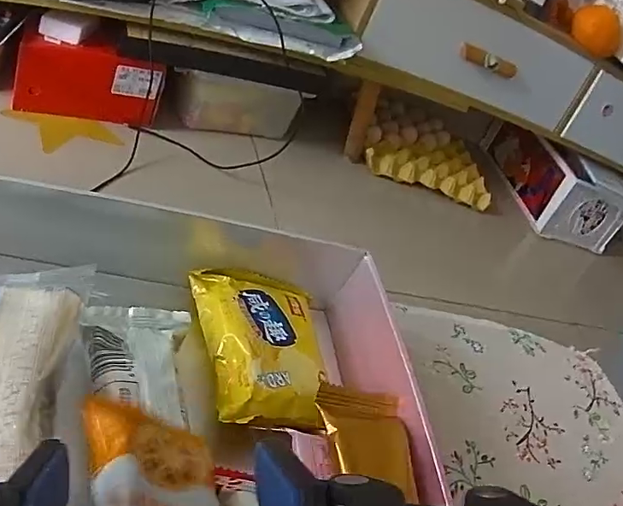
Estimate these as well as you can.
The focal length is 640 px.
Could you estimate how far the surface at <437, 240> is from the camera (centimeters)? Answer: 110 cm
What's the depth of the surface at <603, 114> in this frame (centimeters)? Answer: 116 cm
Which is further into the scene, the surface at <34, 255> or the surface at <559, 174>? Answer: The surface at <559, 174>
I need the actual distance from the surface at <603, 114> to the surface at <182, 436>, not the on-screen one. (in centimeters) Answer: 121 cm
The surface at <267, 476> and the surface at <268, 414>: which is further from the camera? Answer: The surface at <268, 414>
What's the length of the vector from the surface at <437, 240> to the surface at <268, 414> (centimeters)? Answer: 90 cm
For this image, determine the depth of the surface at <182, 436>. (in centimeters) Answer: 19 cm
